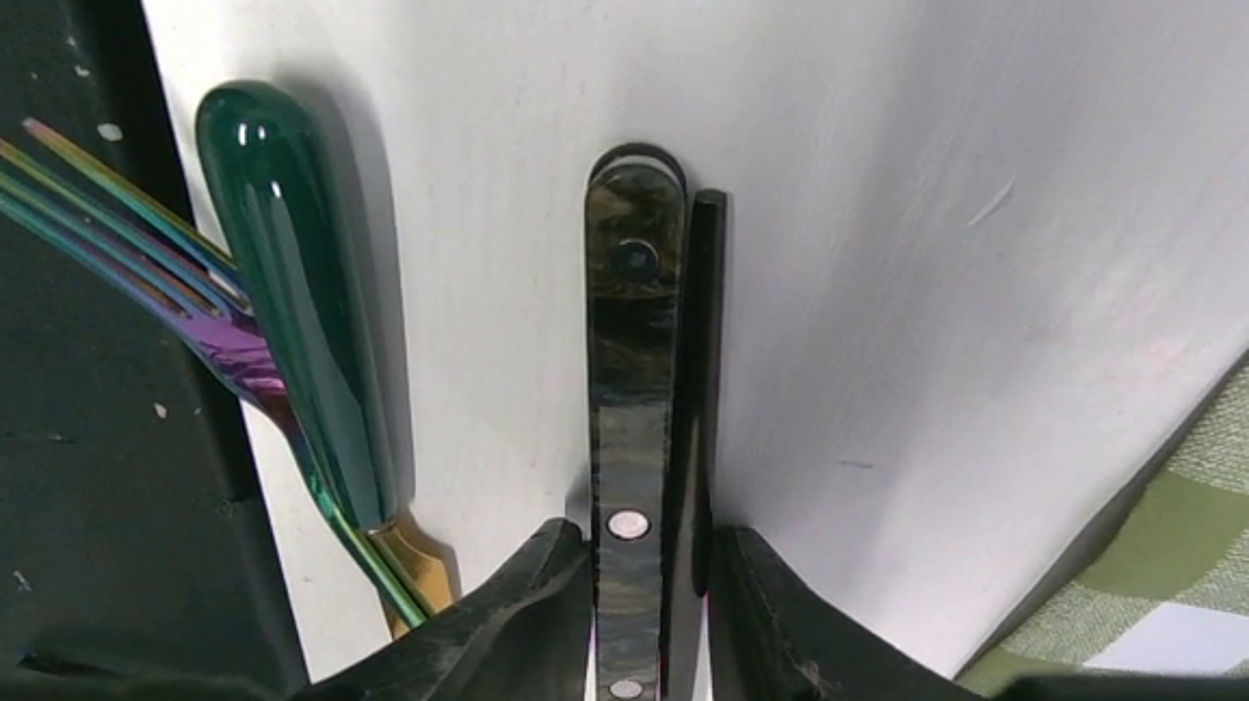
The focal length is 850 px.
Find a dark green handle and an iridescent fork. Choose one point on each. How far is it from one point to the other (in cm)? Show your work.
Dark green handle: pixel (267, 169), depth ~ 9.8 cm
Iridescent fork: pixel (156, 260), depth ~ 11.7 cm
Gap in the image plane ~ 2.5 cm
Depth gap = 11.7 - 9.8 = 1.9 cm
Straight-line distance = sqrt(gap in the image plane**2 + depth gap**2) = sqrt(2.5**2 + 1.9**2) = 3.1 cm
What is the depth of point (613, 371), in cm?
11.4
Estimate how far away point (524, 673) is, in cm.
8.2
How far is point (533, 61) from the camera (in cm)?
9.6
